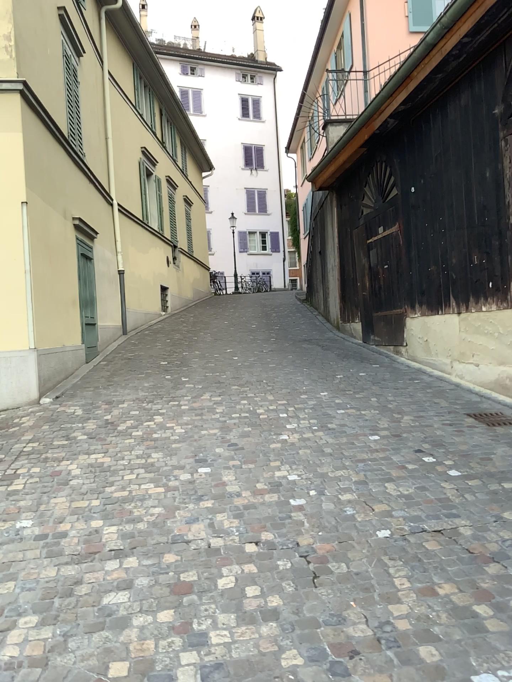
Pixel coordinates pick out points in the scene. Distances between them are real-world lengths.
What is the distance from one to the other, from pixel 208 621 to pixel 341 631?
56cm

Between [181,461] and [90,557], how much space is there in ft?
4.94

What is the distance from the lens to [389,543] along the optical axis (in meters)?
3.02

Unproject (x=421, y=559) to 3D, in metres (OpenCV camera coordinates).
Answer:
(0.82, 1.10, 2.84)

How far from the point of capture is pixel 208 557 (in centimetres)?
293

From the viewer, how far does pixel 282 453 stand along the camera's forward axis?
15.0 feet

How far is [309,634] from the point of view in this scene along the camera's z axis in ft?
7.50

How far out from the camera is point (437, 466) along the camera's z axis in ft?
13.5

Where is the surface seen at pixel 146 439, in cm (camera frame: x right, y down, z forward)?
(-97, 88, 498)

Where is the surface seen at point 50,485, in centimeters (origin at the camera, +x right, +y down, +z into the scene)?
(-144, 102, 397)

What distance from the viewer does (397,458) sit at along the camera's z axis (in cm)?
432

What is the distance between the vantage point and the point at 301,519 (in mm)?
3346

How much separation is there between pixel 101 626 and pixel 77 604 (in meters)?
0.22

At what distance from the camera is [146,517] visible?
3428mm

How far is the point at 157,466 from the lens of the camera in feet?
14.2
